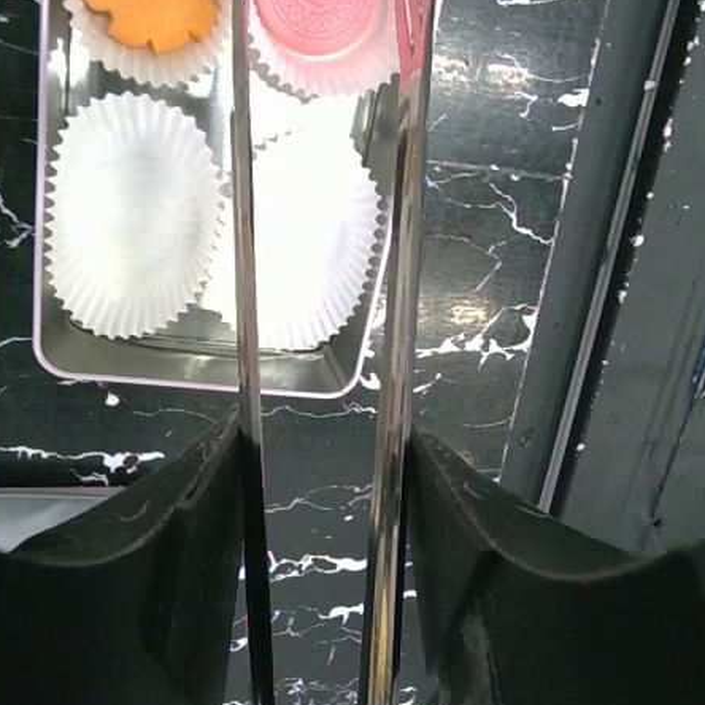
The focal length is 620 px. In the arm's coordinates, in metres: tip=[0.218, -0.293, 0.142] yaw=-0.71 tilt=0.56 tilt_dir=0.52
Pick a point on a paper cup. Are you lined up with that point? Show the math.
Paper cup: at (134, 213)
Where the gripper would land: (279, 316)
Offset right in the picture ~ -0.051 m
Offset up in the picture ~ 0.041 m
Picture right, in the arm's axes = (cos(yaw), sin(yaw)) = (cos(-0.71), sin(-0.71)) = (0.758, -0.652)
Picture up, in the arm's axes = (-sin(yaw), cos(yaw)) = (0.652, 0.758)
Move = offset right * picture right + offset up * picture up = -0.051 * (0.758, -0.652) + 0.041 * (0.652, 0.758) = (-0.012, 0.064) m
Target = tip + move = (0.218, -0.293) + (-0.012, 0.064) = (0.206, -0.229) m
Length of the move = sqrt((-0.012)**2 + 0.064**2) = 0.065 m
Lined up (within 0.02 m)? 0.065 >= 0.02, so no
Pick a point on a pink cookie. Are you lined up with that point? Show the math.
Pink cookie: at (316, 10)
Where the gripper would land: (279, 316)
Offset right in the picture ~ 0.015 m
Offset up in the picture ~ 0.110 m
Picture right, in the arm's axes = (cos(yaw), sin(yaw)) = (cos(-0.71), sin(-0.71)) = (0.758, -0.652)
Picture up, in the arm's axes = (-sin(yaw), cos(yaw)) = (0.652, 0.758)
Move = offset right * picture right + offset up * picture up = 0.015 * (0.758, -0.652) + 0.110 * (0.652, 0.758) = (0.083, 0.074) m
Target = tip + move = (0.218, -0.293) + (0.083, 0.074) = (0.301, -0.219) m
Length of the move = sqrt(0.083**2 + 0.074**2) = 0.111 m
Lined up (within 0.02 m)? 0.111 >= 0.02, so no
